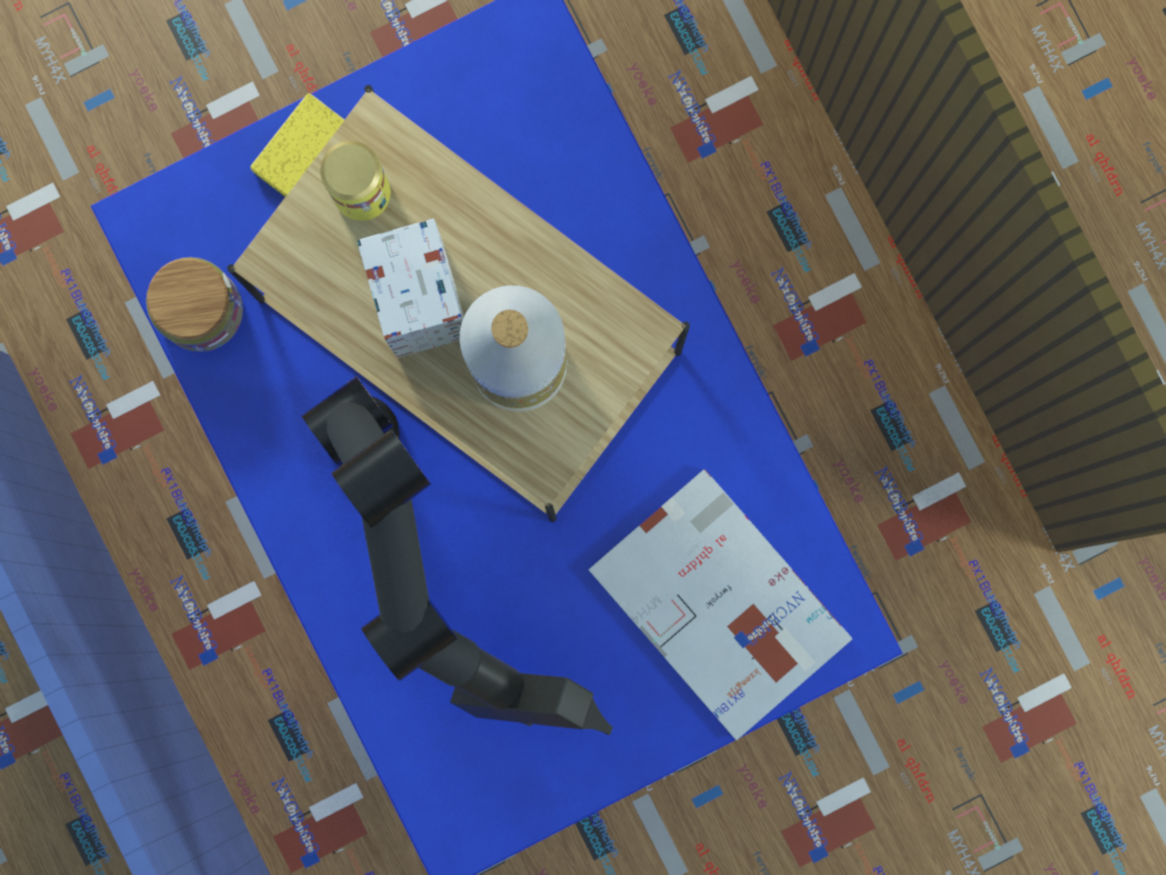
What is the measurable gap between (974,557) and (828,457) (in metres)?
0.213

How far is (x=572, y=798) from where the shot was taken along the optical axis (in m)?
2.881

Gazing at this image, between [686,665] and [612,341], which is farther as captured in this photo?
[686,665]

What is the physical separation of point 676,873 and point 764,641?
0.681m

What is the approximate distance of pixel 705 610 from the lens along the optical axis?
2882 mm

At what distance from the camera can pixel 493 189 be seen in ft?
8.769

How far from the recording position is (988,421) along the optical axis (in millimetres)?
3510

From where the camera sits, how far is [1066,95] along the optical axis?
3540 millimetres

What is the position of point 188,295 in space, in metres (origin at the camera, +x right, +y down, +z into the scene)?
(-0.384, -0.138, 2.814)

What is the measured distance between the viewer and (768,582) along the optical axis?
2.883 metres

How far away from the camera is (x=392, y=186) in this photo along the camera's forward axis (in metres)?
2.673

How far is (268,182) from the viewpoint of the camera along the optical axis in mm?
2896

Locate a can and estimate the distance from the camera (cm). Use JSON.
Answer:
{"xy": [356, 180], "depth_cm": 253.8}

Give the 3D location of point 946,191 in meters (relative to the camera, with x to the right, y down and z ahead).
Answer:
(0.384, -0.260, 3.053)

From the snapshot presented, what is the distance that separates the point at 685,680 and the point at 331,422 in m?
0.471

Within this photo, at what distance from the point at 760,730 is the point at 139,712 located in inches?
30.69

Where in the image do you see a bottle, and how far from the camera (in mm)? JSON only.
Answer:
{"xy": [514, 347], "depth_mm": 2366}

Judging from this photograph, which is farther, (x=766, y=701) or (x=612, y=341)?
(x=766, y=701)

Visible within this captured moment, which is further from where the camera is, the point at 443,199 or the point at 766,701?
the point at 766,701
